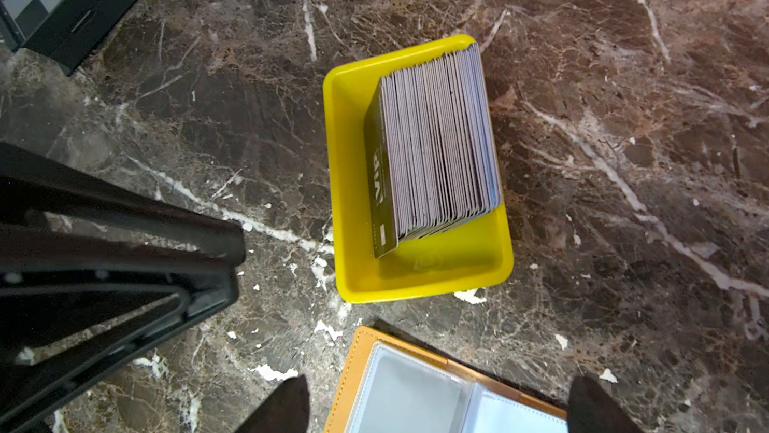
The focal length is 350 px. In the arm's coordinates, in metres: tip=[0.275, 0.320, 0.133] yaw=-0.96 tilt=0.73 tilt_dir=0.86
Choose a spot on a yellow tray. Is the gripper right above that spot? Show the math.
Yellow tray: pixel (464, 259)
Where the gripper would land: (475, 337)
Offset right in the picture: about -0.005 m
Offset up in the picture: about 0.043 m
Picture right, in the arm's axes = (cos(yaw), sin(yaw)) = (cos(-0.96), sin(-0.96)) = (0.574, -0.819)
Picture up, in the arm's axes = (-sin(yaw), cos(yaw)) = (0.819, 0.574)
Move = offset right * picture right + offset up * picture up = -0.005 * (0.574, -0.819) + 0.043 * (0.819, 0.574) = (0.032, 0.029) m
New position = tip + move = (0.275, 0.320) + (0.032, 0.029) = (0.307, 0.349) m
Length of the move = sqrt(0.032^2 + 0.029^2) = 0.043 m
Lined up (within 0.02 m)? 0.043 >= 0.02, so no
